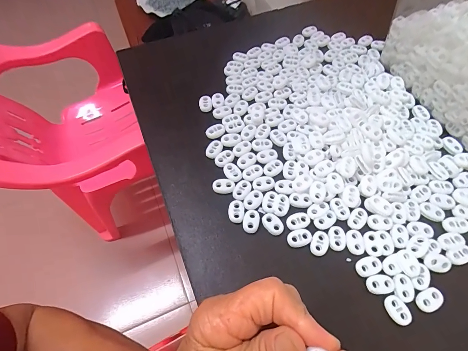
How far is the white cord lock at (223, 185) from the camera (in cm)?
28.7
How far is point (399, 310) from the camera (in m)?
0.229
